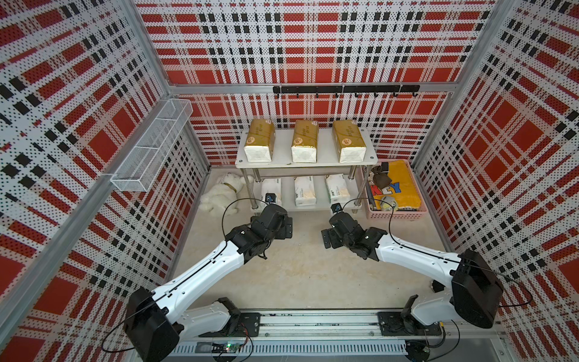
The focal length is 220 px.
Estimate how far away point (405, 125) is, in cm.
109.5
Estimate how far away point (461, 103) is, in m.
0.93
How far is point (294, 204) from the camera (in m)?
0.98
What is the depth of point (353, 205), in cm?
99.3
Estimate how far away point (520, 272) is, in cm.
68.4
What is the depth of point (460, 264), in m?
0.46
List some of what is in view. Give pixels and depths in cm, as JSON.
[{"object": "yellow printed cloth", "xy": [402, 187], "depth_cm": 103.4}, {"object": "brown plush toy in basket", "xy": [381, 179], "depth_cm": 104.4}, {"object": "white wire mesh basket", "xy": [148, 154], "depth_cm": 74.7}, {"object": "pink plastic basket", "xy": [391, 192], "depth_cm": 102.3}]
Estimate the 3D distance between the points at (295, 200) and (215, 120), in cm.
54.9
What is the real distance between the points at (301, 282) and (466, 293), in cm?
55.8
